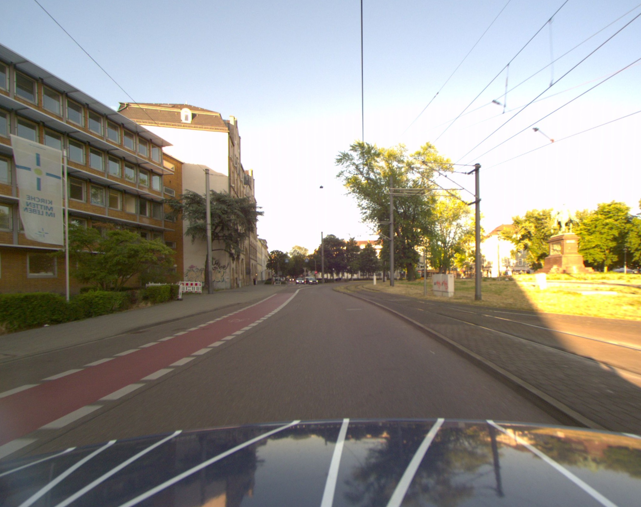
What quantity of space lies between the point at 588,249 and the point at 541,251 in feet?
42.8

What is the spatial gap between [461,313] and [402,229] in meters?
30.0

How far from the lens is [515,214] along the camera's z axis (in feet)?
242

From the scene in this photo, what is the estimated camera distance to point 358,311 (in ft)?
41.8

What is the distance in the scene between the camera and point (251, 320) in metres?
11.4

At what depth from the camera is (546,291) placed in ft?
52.7

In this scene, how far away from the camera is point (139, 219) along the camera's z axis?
30.2 m

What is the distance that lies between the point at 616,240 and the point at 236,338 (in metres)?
69.2

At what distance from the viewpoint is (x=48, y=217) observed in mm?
12901

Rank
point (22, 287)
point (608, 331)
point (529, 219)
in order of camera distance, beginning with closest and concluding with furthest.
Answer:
point (608, 331), point (22, 287), point (529, 219)

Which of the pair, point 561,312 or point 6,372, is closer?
point 6,372

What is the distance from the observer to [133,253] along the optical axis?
592 inches

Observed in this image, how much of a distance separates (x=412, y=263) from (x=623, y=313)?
34.5 metres

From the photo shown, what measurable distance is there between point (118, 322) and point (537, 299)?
752 inches

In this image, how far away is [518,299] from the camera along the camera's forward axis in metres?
13.7

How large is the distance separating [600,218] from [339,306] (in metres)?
62.6

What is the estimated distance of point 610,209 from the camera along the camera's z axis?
156 feet

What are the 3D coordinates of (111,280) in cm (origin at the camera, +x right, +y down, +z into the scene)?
(-1009, 141, 1470)

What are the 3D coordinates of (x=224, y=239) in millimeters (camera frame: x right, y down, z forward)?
(-10427, -1404, 32676)

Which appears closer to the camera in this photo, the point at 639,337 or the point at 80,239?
the point at 639,337

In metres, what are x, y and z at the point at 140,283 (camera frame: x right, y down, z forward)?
(-15.33, 2.69, 25.58)

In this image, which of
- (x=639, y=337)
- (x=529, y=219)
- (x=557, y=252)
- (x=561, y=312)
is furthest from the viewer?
(x=529, y=219)

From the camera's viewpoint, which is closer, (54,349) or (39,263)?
(54,349)
